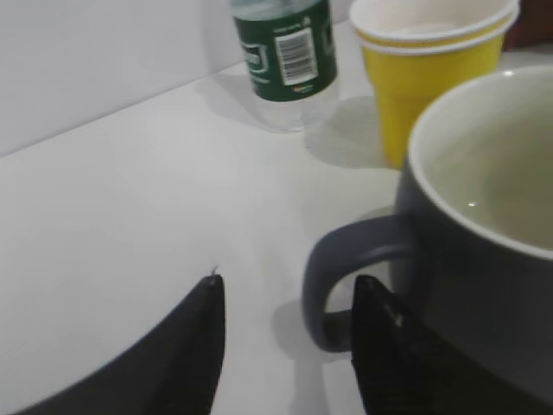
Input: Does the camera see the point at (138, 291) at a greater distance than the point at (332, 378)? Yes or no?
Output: yes
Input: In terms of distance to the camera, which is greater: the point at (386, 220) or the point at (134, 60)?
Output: the point at (134, 60)
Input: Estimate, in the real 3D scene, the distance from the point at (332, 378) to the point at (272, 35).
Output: approximately 18 centimetres
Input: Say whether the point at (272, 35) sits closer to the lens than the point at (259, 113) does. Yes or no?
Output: yes
